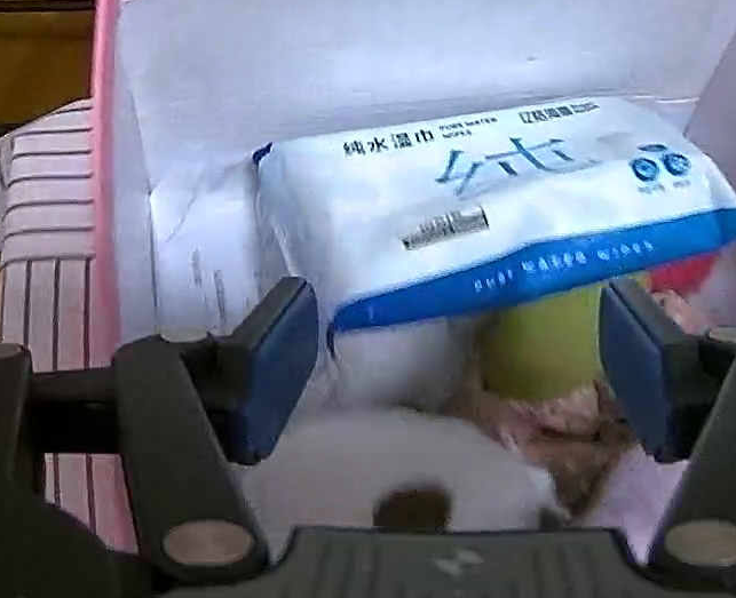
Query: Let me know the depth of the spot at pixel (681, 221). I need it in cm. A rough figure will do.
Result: about 21 centimetres
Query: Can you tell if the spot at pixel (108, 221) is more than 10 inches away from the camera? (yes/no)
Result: no
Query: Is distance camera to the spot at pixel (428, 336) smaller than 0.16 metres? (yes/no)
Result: no
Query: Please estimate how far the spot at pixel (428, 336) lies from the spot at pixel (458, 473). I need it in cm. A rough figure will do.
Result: about 5 centimetres
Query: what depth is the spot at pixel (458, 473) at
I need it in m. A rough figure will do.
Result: about 0.18 metres
